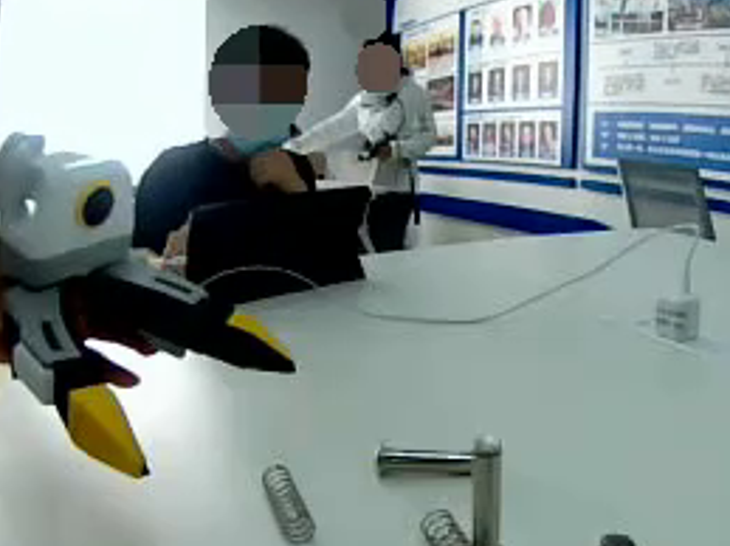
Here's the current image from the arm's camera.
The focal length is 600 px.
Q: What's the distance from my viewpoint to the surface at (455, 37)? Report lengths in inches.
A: 150.2 inches
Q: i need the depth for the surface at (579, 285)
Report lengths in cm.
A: 69.1 centimetres
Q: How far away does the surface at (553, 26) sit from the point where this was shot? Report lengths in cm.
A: 294.2 centimetres
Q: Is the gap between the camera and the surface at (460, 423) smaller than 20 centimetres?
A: No
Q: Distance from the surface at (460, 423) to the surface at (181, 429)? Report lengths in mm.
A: 187 millimetres
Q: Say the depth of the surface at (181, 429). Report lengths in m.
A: 0.380 metres
